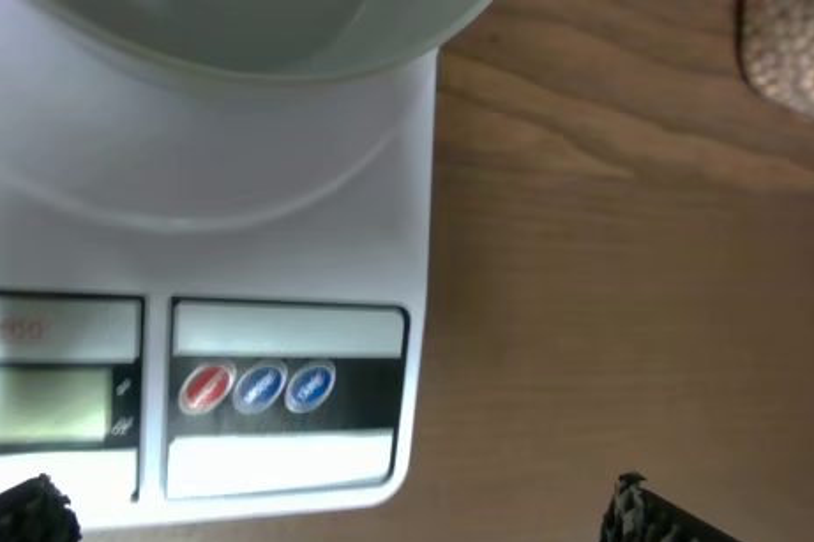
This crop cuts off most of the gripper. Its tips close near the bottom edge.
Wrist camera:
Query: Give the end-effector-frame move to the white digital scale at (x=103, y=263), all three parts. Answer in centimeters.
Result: left 5.7; up 2.3; forward 6.1
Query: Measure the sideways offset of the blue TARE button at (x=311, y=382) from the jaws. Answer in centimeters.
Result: left 0.8
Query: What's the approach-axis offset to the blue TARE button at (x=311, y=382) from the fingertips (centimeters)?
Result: 6.7
